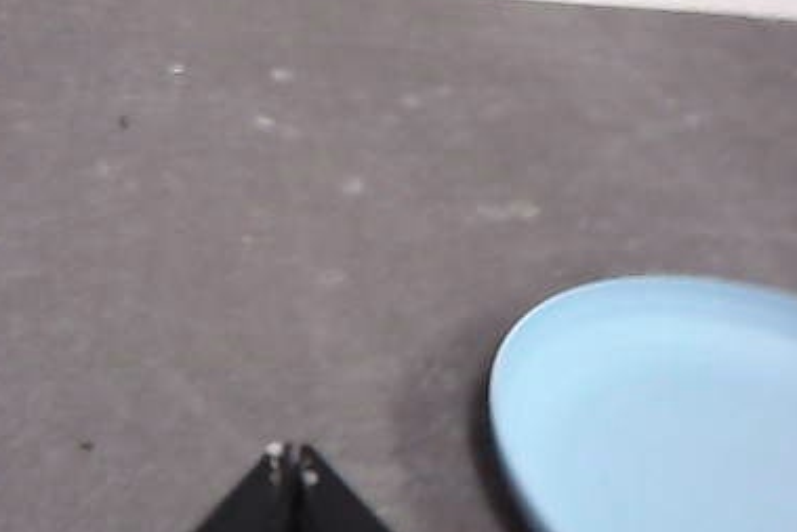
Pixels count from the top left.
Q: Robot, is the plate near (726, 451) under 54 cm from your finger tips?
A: yes
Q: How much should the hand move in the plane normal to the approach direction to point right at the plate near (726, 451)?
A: right: 15.0 cm, then down: 9.8 cm
